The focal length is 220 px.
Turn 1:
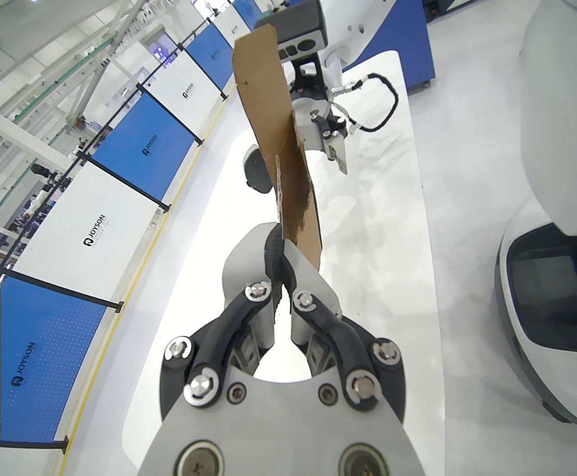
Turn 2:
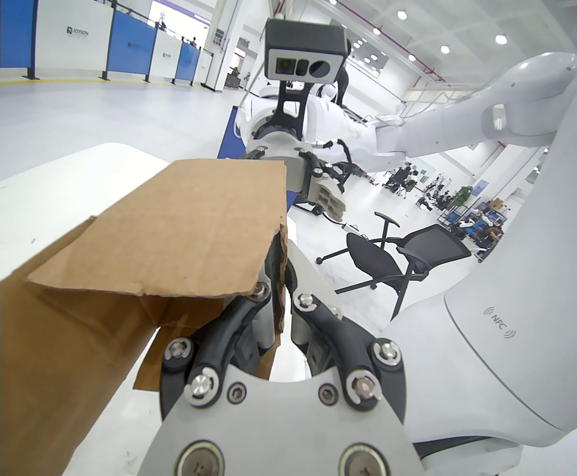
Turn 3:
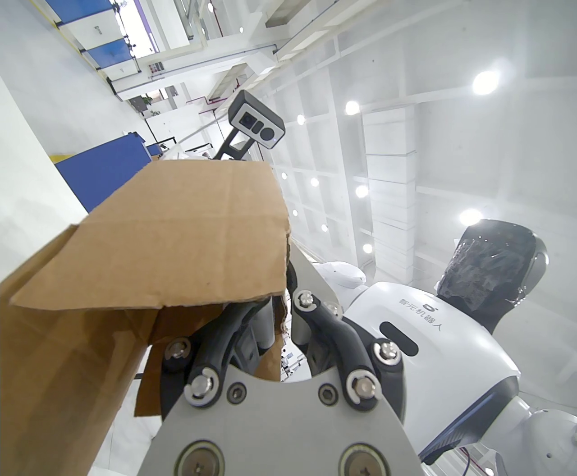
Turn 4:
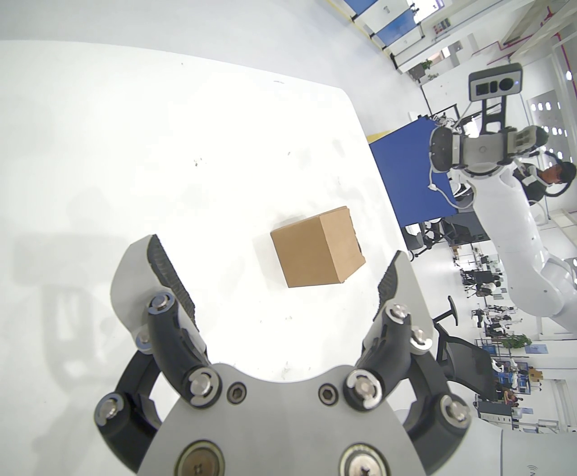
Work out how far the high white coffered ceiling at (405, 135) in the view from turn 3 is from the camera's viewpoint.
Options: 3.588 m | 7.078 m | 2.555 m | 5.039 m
3.588 m
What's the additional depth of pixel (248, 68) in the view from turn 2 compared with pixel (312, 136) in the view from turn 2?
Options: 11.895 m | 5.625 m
5.625 m
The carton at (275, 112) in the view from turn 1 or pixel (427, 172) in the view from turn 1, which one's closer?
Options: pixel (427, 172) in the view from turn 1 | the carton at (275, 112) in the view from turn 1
the carton at (275, 112) in the view from turn 1
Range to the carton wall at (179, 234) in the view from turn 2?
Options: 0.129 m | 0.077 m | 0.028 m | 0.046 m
0.077 m
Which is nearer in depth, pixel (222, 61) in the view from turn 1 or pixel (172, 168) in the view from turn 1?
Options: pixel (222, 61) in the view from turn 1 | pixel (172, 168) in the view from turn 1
pixel (172, 168) in the view from turn 1
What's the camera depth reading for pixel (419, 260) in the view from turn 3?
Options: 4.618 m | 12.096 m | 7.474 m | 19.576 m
4.618 m
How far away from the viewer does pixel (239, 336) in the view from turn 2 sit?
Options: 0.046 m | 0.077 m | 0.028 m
0.077 m
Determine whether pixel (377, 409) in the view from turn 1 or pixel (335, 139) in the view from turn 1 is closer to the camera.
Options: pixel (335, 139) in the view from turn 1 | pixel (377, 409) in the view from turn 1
pixel (377, 409) in the view from turn 1
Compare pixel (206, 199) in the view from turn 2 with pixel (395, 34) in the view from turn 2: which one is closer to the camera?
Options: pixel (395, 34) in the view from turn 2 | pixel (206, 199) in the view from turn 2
pixel (206, 199) in the view from turn 2
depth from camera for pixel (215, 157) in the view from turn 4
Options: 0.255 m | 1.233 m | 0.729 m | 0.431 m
0.255 m
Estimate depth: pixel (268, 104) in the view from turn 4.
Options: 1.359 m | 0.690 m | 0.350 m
0.350 m
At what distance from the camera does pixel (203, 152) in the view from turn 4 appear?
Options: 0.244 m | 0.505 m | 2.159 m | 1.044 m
0.244 m
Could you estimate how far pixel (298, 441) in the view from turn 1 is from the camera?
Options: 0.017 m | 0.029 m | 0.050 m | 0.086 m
0.050 m
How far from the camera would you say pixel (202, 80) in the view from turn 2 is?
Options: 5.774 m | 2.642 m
5.774 m
